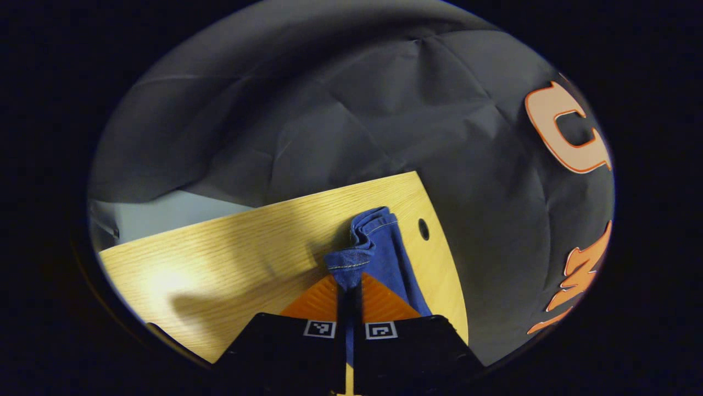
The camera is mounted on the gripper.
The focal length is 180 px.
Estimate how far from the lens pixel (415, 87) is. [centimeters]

34.7

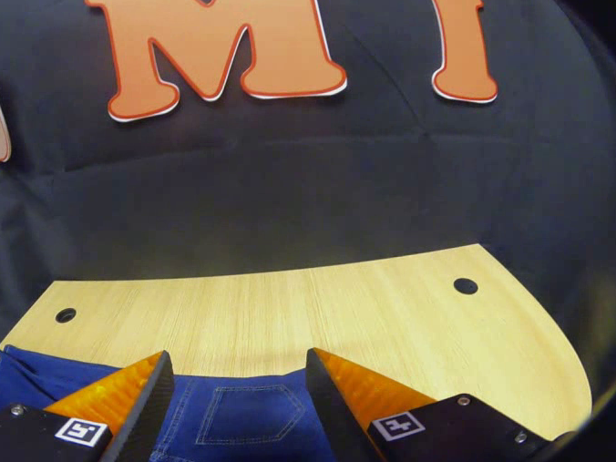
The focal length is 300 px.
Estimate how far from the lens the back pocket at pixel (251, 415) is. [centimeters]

27.8

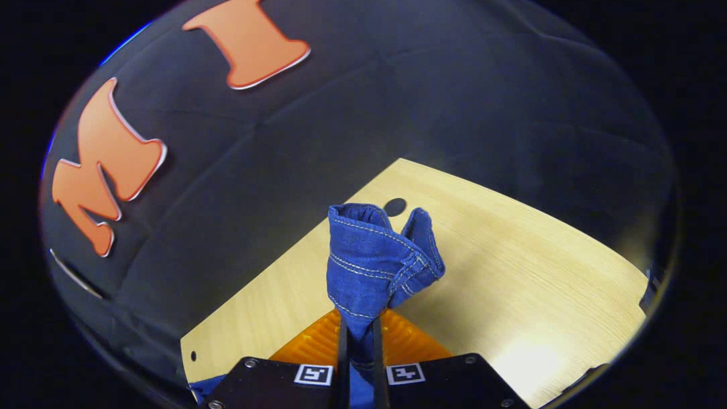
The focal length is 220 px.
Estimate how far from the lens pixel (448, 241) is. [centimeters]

22.2

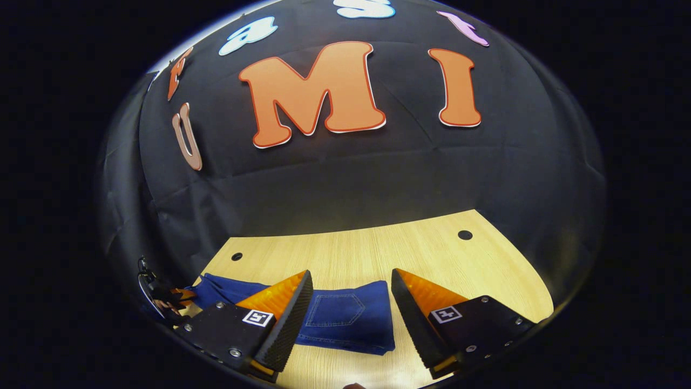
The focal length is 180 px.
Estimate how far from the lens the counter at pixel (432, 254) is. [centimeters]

43.2

